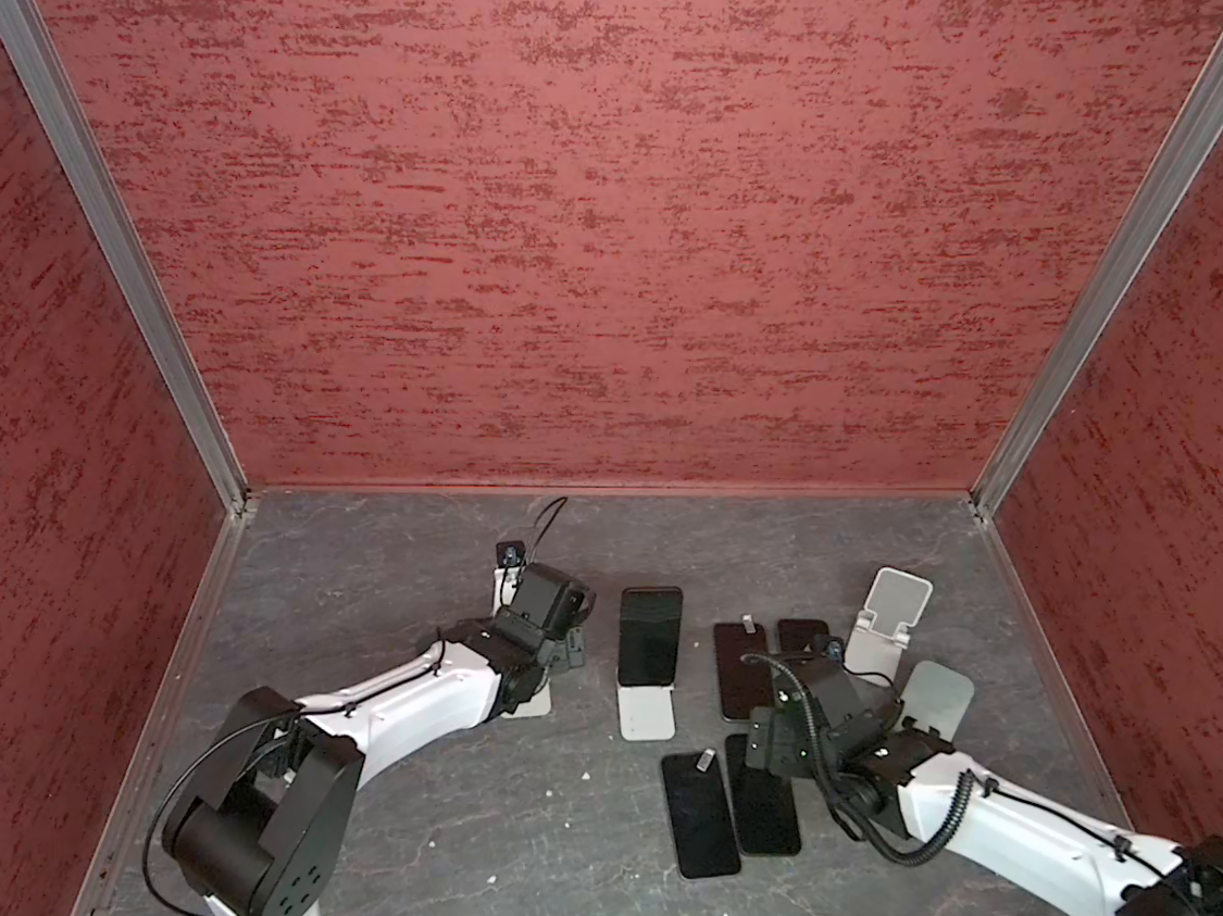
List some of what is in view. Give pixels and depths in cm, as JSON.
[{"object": "purple case phone", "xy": [706, 832], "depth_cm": 89.1}, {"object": "rear black phone", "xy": [648, 624], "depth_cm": 91.8}]
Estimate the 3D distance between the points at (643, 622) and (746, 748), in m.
0.184
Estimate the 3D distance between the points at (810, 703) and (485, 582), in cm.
55.6
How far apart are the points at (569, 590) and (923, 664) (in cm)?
46.1
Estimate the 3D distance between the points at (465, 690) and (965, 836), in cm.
38.3
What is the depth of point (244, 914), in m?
0.473
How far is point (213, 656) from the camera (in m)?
1.045
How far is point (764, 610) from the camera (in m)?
1.091
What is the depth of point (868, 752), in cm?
65.6
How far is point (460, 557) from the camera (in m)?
1.151
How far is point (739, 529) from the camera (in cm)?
120.0
